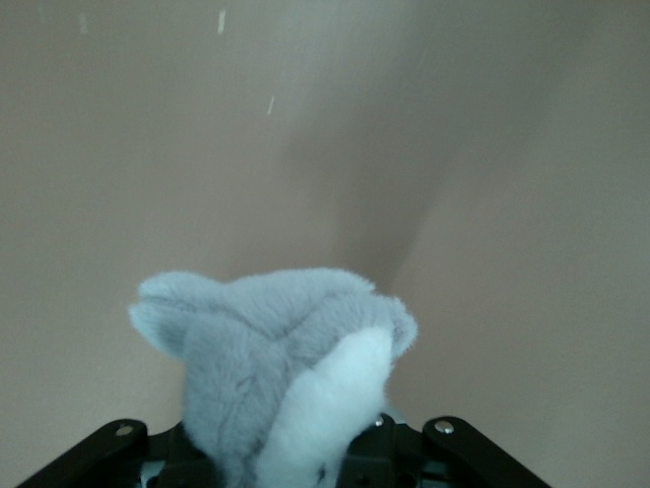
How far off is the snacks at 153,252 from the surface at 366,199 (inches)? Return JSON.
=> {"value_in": null}
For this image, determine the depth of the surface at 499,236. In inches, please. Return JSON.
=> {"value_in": 11}
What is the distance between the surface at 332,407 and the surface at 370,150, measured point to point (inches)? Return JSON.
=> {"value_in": 7}
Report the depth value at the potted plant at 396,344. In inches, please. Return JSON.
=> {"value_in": null}
